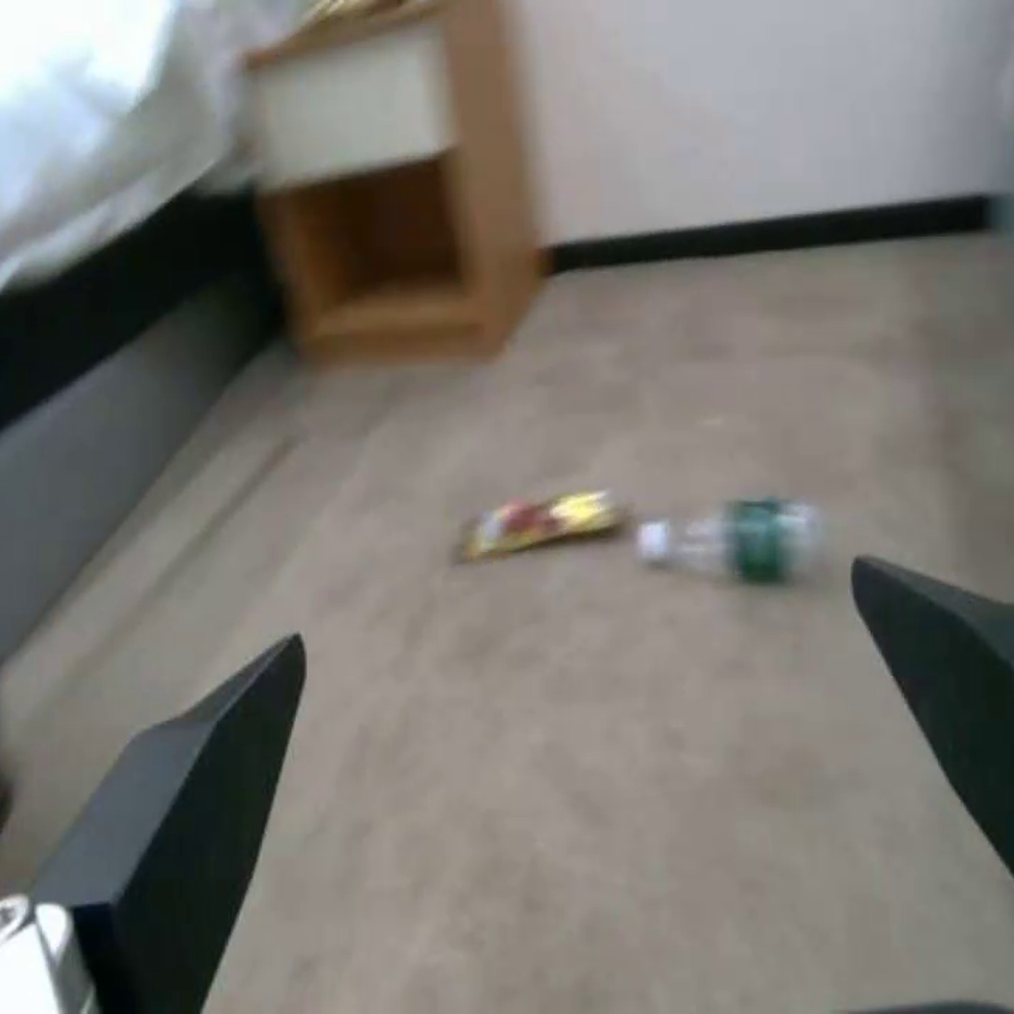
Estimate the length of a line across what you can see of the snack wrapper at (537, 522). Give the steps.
Real size ≈ 19.7 cm
Endpoints: (461, 537), (620, 506)
Size in the image = √((620 - 461)² + (537 - 506)²) = 162 px
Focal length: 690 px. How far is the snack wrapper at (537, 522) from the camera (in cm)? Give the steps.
Depth = focal length × real size / size in the image = 690 × 19.7 / 162 = 83.9 cm
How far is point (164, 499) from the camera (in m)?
1.100
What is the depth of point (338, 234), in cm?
137.5
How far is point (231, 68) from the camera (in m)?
1.223
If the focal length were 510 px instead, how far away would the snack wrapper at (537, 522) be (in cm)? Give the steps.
Depth = focal length × real size / size in the image = 510 × 19.7 / 162 = 62.0 cm
